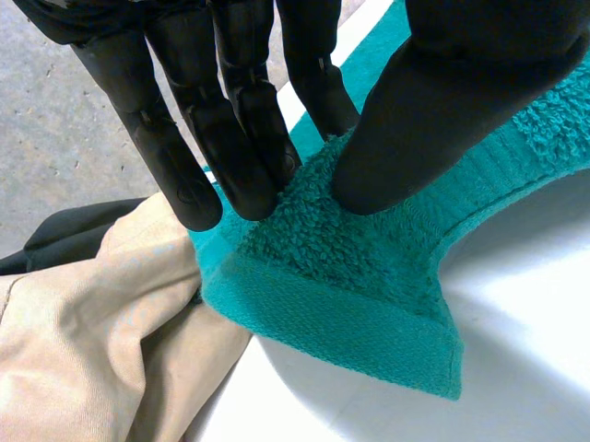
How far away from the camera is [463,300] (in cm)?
16.7

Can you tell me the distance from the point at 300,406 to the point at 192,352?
0.077 metres

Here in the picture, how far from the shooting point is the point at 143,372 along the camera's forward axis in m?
0.191

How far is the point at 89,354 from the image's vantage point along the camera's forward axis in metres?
0.181

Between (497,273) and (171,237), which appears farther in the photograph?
(171,237)

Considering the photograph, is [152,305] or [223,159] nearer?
[223,159]

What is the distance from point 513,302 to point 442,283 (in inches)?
1.30

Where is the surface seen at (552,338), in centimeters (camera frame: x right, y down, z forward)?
(9.8, 4.4, 13.6)

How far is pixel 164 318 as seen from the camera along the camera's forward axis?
225 mm

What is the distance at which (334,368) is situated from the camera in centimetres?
18.6

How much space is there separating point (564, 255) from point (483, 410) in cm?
7.4

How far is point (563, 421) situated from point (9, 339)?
24.1 cm

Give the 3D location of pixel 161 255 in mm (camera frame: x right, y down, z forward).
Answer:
(-88, 21, 237)

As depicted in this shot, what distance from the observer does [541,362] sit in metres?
0.134

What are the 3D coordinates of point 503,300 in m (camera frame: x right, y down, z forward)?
(0.090, 0.033, 0.156)

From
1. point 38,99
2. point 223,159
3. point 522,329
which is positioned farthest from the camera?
point 38,99

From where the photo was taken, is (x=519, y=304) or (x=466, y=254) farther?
(x=466, y=254)

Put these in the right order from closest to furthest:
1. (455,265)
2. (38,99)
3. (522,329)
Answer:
(522,329), (455,265), (38,99)

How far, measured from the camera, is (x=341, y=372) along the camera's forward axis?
0.181 metres

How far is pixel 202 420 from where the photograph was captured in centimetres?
21.2

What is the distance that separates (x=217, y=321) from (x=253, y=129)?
149mm

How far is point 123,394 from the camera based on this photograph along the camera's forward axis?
7.11 inches

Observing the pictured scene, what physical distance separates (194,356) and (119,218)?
145 mm
